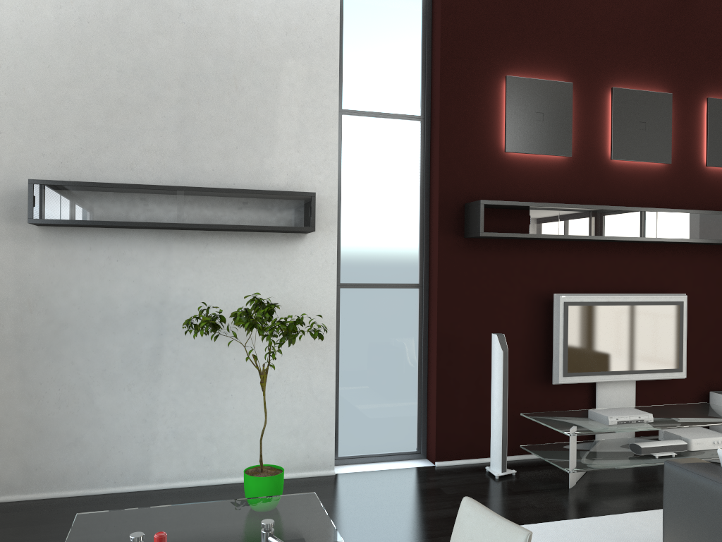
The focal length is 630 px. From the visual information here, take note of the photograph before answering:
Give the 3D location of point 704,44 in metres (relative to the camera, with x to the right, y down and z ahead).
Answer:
(3.41, -2.24, 6.20)

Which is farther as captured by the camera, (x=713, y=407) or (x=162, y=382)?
(x=713, y=407)

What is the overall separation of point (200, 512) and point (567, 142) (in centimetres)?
464

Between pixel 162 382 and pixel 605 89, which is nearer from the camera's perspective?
pixel 162 382

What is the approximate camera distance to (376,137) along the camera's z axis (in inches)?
216

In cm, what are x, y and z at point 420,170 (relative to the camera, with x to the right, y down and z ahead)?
(53, -90, 560)

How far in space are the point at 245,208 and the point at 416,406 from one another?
7.72 feet

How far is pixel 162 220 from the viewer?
177 inches

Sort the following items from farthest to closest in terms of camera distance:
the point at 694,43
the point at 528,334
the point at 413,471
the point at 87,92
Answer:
the point at 694,43 > the point at 528,334 > the point at 413,471 > the point at 87,92

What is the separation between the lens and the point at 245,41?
4.95 meters

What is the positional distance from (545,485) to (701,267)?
113 inches

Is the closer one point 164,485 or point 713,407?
point 164,485

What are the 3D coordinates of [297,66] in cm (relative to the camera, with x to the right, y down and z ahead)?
(-51, -166, 507)

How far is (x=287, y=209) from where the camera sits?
475 cm

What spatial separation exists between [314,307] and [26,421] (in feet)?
7.44

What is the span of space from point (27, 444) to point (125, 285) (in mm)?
1328

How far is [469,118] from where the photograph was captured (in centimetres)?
550

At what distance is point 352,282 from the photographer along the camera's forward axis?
5433 millimetres

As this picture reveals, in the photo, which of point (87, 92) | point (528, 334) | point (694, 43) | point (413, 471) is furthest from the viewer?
point (694, 43)

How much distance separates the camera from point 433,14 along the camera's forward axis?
18.3 feet

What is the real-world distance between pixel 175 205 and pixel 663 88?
15.5 ft

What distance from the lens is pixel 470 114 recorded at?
5500 millimetres

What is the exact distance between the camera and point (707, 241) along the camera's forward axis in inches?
230
